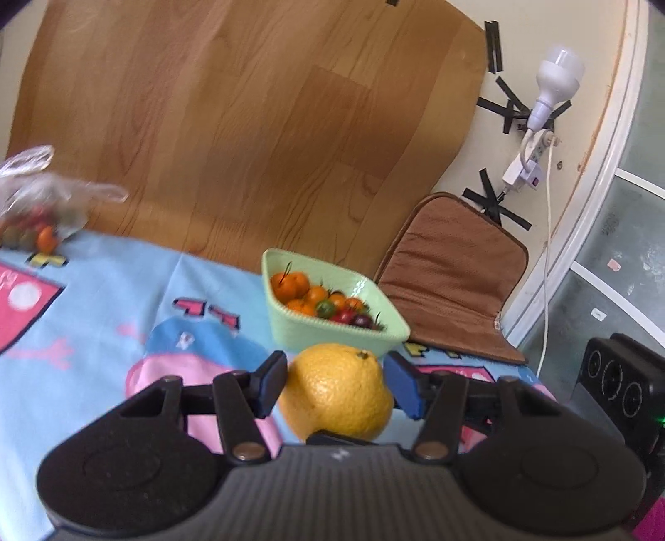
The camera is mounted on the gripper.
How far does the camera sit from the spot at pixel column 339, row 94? 38 centimeters
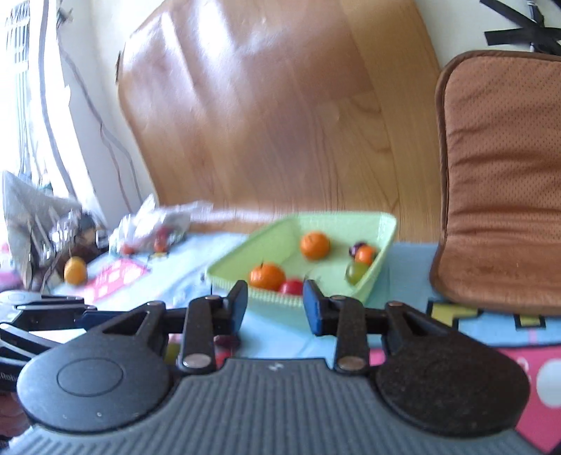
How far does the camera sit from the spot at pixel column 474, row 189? 25 centimeters
